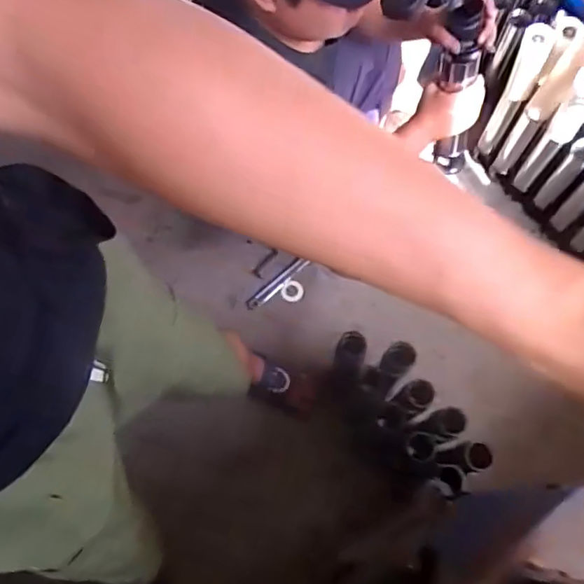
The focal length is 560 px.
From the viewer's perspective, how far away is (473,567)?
51.5cm

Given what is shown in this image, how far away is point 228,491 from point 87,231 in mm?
984

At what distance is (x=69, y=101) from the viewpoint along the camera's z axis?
20.7cm

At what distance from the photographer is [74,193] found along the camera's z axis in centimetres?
58.5

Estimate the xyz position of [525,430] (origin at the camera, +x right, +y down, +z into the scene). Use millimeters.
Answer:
(570, 338, 1363)

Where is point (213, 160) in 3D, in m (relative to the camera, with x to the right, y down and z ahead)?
(-0.031, -0.051, 0.219)

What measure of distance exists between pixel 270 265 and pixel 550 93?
0.829 m

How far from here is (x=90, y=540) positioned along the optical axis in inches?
25.95

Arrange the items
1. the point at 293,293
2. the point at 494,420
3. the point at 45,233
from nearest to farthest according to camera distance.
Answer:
the point at 45,233 → the point at 494,420 → the point at 293,293

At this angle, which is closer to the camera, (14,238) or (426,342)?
(14,238)

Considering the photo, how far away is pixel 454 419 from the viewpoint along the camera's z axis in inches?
42.26

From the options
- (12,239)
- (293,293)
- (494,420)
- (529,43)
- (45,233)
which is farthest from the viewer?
(293,293)

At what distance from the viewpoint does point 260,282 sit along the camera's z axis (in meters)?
1.584

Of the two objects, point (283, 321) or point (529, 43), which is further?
point (283, 321)

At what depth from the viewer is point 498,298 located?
0.250 metres

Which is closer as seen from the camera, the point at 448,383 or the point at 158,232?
the point at 448,383

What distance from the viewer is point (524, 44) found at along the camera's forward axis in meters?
1.260

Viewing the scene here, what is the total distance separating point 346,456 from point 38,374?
1039mm

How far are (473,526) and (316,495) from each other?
2.846ft

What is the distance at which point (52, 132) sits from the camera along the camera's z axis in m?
0.221

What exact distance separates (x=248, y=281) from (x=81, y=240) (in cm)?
102.0

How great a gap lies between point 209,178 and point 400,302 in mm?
1336

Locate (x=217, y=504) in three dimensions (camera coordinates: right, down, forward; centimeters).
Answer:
(-18.4, 52.5, 137.9)
